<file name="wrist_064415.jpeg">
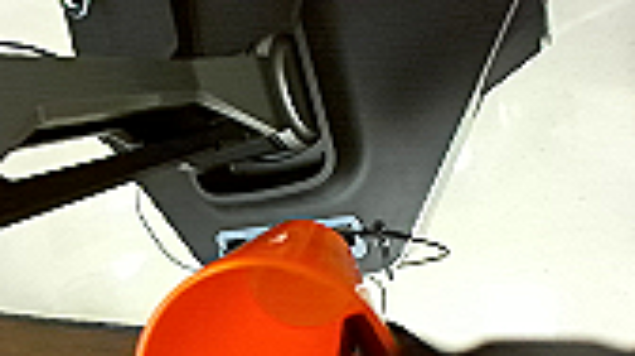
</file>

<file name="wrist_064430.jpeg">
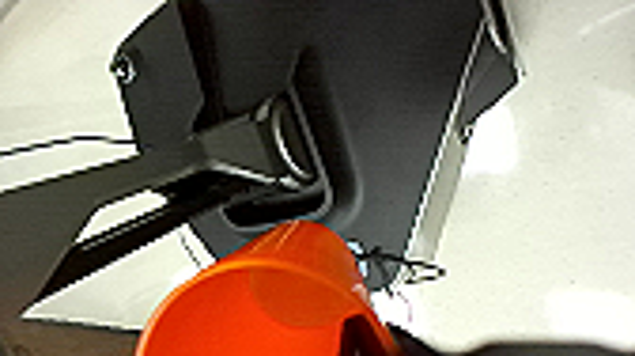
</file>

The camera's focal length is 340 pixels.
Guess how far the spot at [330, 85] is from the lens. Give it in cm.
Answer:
The depth is 44.9 centimetres.
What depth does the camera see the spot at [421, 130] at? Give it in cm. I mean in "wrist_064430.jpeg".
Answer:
The depth is 40.4 centimetres.
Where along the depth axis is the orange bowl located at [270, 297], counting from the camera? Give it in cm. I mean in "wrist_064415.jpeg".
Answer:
Roughly 17.0 centimetres.
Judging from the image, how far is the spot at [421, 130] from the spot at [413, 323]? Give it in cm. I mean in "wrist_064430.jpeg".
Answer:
Somewhere around 62.6 centimetres.
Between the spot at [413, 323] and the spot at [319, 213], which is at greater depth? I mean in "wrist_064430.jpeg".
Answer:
I'd go with the spot at [413, 323].
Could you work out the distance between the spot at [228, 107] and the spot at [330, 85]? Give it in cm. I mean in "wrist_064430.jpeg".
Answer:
approx 22.4 centimetres
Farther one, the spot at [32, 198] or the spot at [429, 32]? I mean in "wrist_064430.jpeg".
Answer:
The spot at [429, 32] is deeper.
